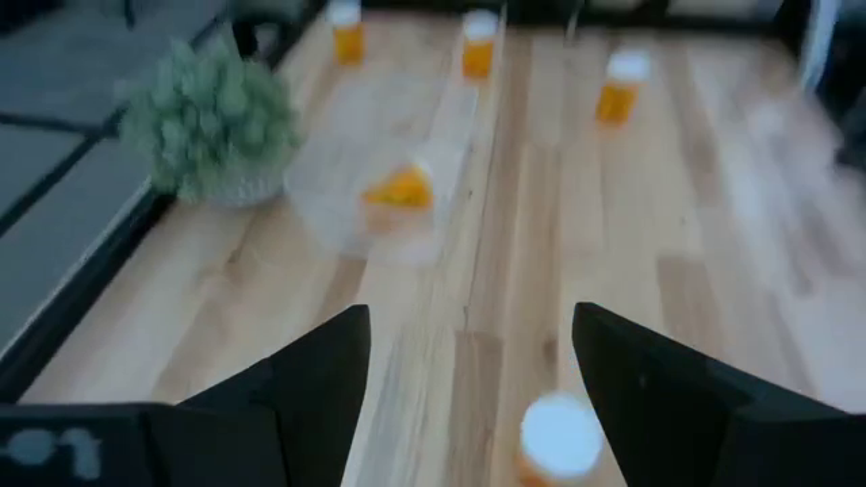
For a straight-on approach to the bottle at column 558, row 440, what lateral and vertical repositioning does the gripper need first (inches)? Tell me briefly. 2.4 inches to the right and 5.3 inches down, then it's aligned.
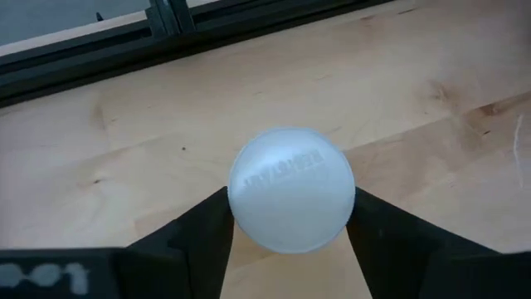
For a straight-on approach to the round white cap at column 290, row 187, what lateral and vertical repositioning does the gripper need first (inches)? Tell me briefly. 0.1 inches to the left and 0.5 inches up, then it's aligned.
